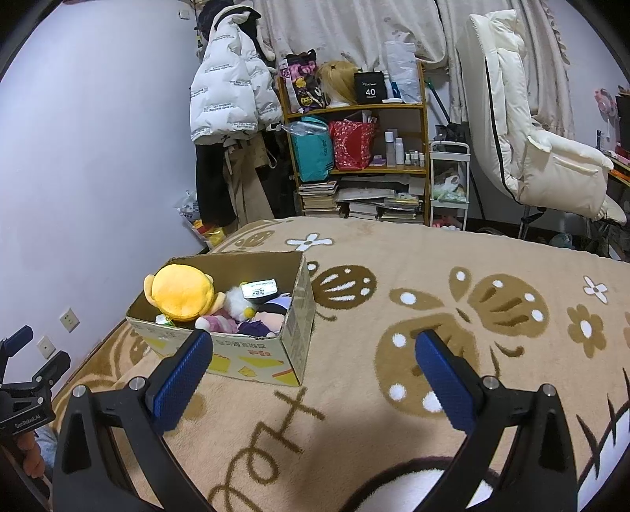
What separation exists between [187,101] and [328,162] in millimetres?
954

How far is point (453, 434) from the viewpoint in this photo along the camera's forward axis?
0.182 m

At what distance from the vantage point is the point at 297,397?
26.4 centimetres

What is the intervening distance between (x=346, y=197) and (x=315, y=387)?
108.5 cm

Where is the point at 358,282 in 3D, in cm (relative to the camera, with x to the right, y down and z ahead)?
(7.7, 3.7, 42.0)

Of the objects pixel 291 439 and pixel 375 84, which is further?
pixel 375 84

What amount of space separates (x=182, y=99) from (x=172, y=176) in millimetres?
491

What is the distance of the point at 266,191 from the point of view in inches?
50.30

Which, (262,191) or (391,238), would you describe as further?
(262,191)

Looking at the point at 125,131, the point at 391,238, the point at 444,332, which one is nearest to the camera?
the point at 444,332

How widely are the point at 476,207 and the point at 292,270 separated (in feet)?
4.420

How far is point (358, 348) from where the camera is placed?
0.312m

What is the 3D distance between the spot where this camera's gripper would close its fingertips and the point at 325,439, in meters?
0.179

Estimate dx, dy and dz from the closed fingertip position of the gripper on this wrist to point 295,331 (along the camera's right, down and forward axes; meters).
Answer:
(-0.021, 0.041, 0.132)

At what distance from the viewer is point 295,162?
1.186 metres

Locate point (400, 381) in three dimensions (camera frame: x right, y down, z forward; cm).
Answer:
(10.5, 14.7, 26.0)

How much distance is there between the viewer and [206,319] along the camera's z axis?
26.4 cm

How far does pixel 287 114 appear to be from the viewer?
1.046 meters

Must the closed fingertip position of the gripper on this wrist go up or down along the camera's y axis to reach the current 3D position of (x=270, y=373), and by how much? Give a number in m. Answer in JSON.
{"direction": "down", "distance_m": 0.096}

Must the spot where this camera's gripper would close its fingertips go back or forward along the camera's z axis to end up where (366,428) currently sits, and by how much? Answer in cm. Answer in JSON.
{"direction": "forward", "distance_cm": 8.8}

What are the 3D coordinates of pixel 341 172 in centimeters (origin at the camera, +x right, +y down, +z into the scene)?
(13.7, -44.2, 114.4)

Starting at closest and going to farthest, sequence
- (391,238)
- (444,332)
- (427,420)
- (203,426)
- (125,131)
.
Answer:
1. (427,420)
2. (203,426)
3. (444,332)
4. (391,238)
5. (125,131)

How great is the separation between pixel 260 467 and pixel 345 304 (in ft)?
0.897

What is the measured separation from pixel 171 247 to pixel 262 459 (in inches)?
51.06

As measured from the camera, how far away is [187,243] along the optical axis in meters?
1.309

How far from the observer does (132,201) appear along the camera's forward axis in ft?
3.099

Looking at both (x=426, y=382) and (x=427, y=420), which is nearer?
(x=427, y=420)
